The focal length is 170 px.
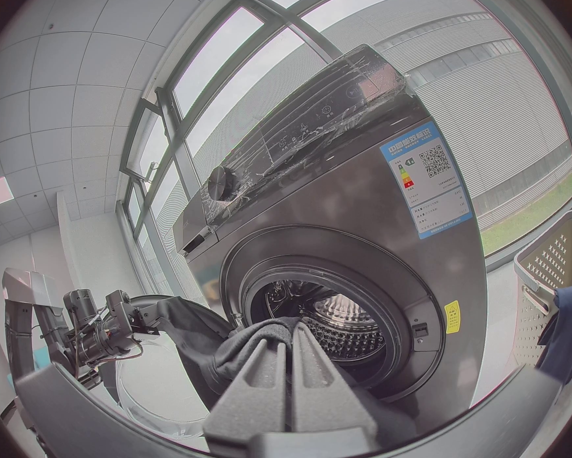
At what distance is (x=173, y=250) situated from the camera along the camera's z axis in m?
2.111

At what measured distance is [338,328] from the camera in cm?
51.1

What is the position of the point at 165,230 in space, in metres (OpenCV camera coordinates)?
(-1.754, 0.016, 2.159)

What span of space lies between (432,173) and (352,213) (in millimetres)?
98

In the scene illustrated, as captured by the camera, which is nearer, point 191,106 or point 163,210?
point 191,106

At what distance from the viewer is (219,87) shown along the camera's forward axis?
1143 mm

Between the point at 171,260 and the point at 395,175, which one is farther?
the point at 171,260

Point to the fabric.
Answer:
(251, 347)

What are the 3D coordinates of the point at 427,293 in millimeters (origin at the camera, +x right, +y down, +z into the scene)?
(174, 79, 163)

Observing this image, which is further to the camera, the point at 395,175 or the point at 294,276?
the point at 294,276

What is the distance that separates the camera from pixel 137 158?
2.075 metres

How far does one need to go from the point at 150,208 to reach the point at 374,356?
3.221 meters

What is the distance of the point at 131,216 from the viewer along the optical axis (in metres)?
2.945

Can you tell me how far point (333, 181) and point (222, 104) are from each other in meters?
1.544

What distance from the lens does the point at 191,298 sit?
2139 mm

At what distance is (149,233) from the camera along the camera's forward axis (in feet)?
7.533

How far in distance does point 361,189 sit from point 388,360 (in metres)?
0.274

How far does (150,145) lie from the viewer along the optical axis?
1874 millimetres
